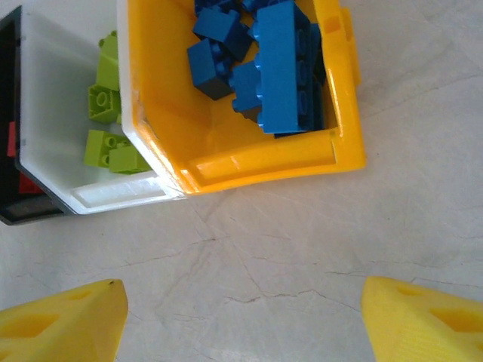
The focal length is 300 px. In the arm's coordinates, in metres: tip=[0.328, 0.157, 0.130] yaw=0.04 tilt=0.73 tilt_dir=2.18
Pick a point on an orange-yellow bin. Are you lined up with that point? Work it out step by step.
Orange-yellow bin: pixel (237, 156)
Going straight down, the gripper lands at: (320, 255)
Gap right in the image ≈ -0.037 m
Gap up in the image ≈ 0.063 m
Image right, in the arm's axes = (cos(yaw), sin(yaw)) = (cos(0.04), sin(0.04)) = (0.999, 0.040)
Image up, in the arm's axes = (-sin(yaw), cos(yaw)) = (-0.040, 0.999)
Move = gap right · image right + gap up · image up = -0.037 · (0.999, 0.040) + 0.063 · (-0.040, 0.999) = (-0.039, 0.061) m
New position = tip + move = (0.328, 0.157) + (-0.039, 0.061) = (0.289, 0.218) m
Length of the move = √((-0.039)² + 0.061²) = 0.072 m
Lined up (within 0.02 m)? 0.072 ≥ 0.02, so no
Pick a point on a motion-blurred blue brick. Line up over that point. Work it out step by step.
Motion-blurred blue brick: pixel (210, 64)
Going straight down, the gripper lands at: (320, 255)
Gap right in the image ≈ -0.061 m
Gap up in the image ≈ 0.134 m
Image right, in the arm's axes = (cos(yaw), sin(yaw)) = (cos(0.04), sin(0.04)) = (0.999, 0.040)
Image up, in the arm's axes = (-sin(yaw), cos(yaw)) = (-0.040, 0.999)
Move = gap right · image right + gap up · image up = -0.061 · (0.999, 0.040) + 0.134 · (-0.040, 0.999) = (-0.066, 0.131) m
New position = tip + move = (0.328, 0.157) + (-0.066, 0.131) = (0.262, 0.288) m
Length of the move = √((-0.066)² + 0.131²) = 0.147 m
Already lined up (within 0.02 m)? 0.147 ≥ 0.02, so no
